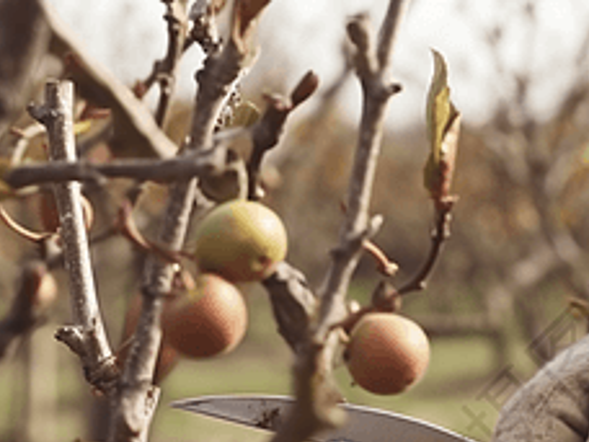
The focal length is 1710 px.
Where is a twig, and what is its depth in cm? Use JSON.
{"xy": [76, 241], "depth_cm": 53.8}
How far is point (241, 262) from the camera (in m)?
0.490
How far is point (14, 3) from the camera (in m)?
0.434
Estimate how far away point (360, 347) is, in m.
0.546
